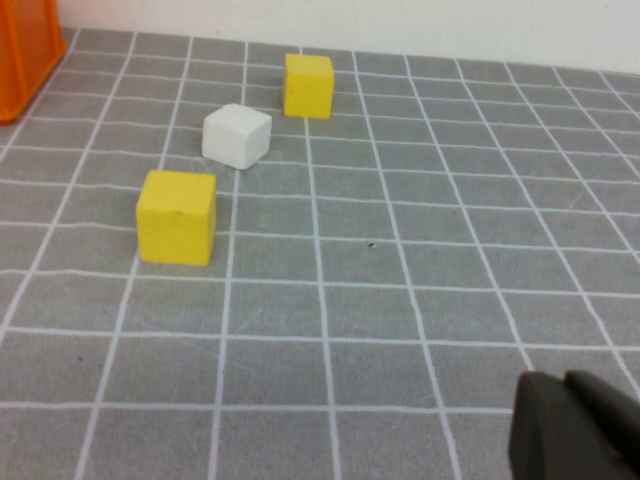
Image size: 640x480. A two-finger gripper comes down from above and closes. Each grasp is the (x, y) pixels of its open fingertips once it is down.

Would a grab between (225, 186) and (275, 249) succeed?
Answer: No

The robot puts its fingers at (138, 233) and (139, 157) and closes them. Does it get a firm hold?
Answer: No

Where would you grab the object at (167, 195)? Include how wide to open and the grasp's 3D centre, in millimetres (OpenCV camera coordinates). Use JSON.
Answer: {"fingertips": [[124, 227], [232, 235]], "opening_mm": 58, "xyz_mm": [-76, -12, 333]}

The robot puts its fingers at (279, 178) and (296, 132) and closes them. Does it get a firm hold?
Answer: No

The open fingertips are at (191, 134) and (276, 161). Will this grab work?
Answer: Yes

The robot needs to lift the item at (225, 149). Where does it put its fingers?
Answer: [[185, 146], [287, 147]]

